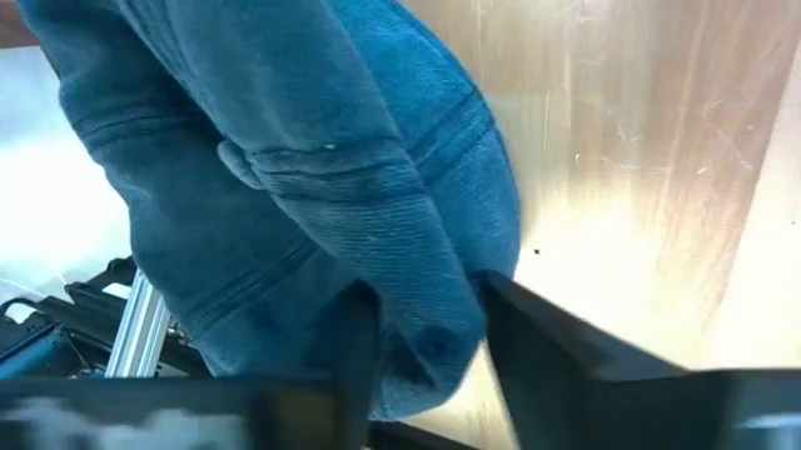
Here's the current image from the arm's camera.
How far back from the lens is the denim hat at 426,311? Report lengths in millimeters. No need to be exact.

Roughly 95 mm.

In the left-right direction, how far is the denim hat at 426,311 from the fingers? Report lengths in millimeters. No need to be exact.

Left by 5 mm.

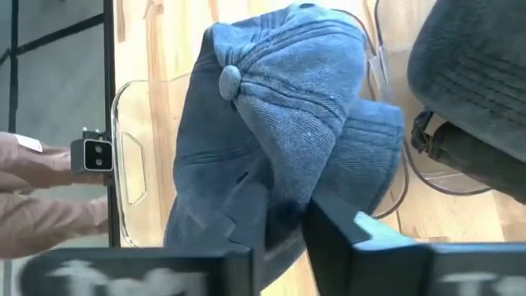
How far back from the lens is the hat at 279,107? Report lengths in millimeters. No need to be exact.

Roughly 106 mm.

In the left-right direction, how far is the hat at 279,107 from the fingers? Report lengths in millimeters. No need to be exact.

Left by 4 mm.

